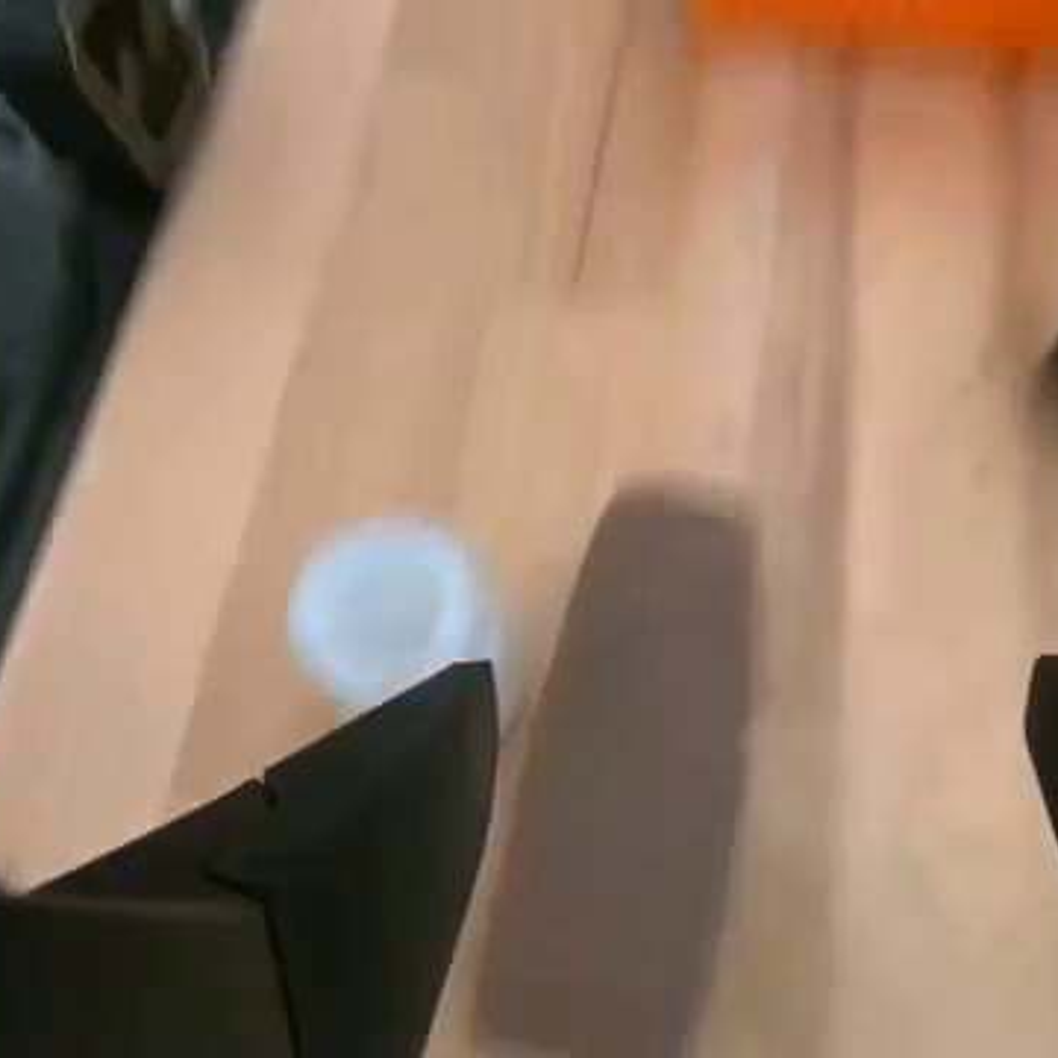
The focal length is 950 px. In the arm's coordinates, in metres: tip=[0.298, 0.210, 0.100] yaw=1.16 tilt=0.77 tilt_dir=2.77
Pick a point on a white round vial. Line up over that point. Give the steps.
White round vial: at (392, 615)
Spot straight below the gripper: (735, 810)
Error right in the image ≈ -0.057 m
Error up in the image ≈ 0.022 m
Image right, in the arm's axes = (cos(yaw), sin(yaw)) = (cos(1.16), sin(1.16)) = (0.399, 0.917)
Image up, in the arm's axes = (-sin(yaw), cos(yaw)) = (-0.917, 0.399)
Move = error right × image right + error up × image up = -0.057 × (0.399, 0.917) + 0.022 × (-0.917, 0.399) = (-0.043, -0.043) m
Target = tip + move = (0.298, 0.210) + (-0.043, -0.043) = (0.255, 0.167) m
Length of the move = √((-0.043)² + (-0.043)²) = 0.061 m
Lined up before moving (within 0.02 m)? 0.061 ≥ 0.02, so no
